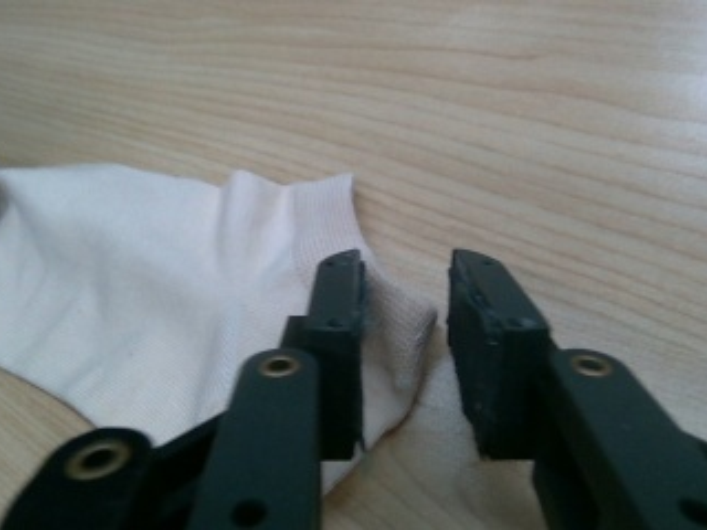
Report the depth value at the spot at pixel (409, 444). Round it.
It's about 4 inches away.
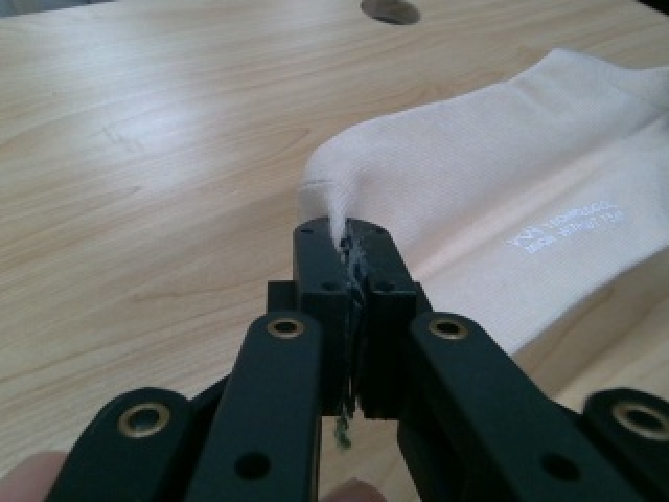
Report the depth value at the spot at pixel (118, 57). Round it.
It's about 11 inches away.
